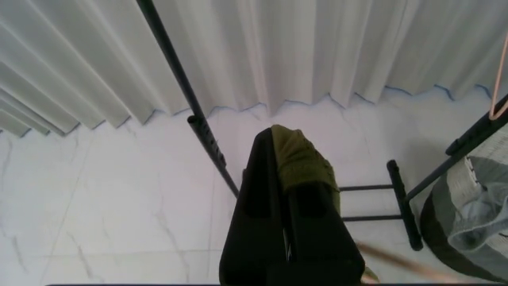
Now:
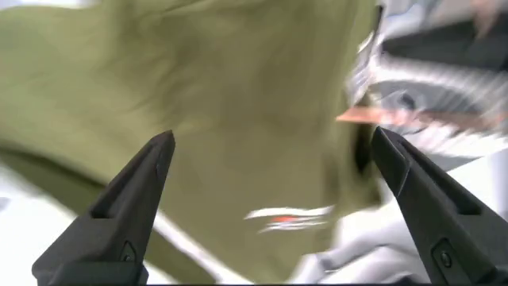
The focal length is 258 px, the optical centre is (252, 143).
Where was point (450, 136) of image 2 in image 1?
out of view
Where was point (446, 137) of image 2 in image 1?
out of view
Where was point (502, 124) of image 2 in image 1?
out of view
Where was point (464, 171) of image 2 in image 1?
out of view
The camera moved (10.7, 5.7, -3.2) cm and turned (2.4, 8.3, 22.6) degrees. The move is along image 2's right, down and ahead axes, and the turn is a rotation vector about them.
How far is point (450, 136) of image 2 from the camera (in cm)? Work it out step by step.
Match in image 1: out of view, so can't triangulate
Depth by eye ~ 79.1 cm
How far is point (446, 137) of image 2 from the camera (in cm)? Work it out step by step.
Match in image 1: out of view, so can't triangulate
Depth by eye ~ 80.5 cm
